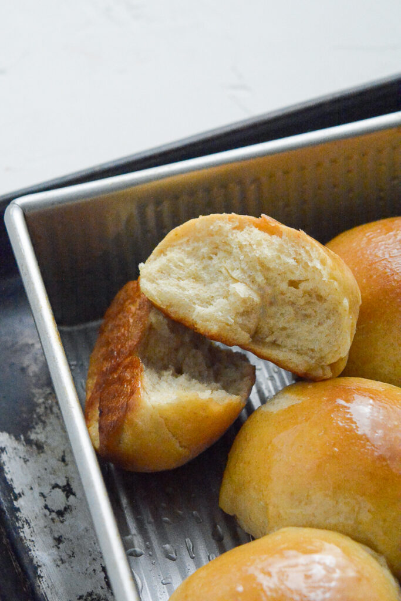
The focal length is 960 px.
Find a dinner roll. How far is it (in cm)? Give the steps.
Pixel: (257, 290)
Opposite edges: (154, 250), (353, 329)
Apparent size = sqrt((353 - 154)^2 + (329 - 250)^2) = 214 px
Real size ≈ 7.0 cm
Distance from the camera = focal length * real size / apparent size = 960 * 7.0 / 214 = 31.4 cm
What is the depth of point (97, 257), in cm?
37.5
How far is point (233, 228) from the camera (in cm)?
31.0
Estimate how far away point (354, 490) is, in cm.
29.2
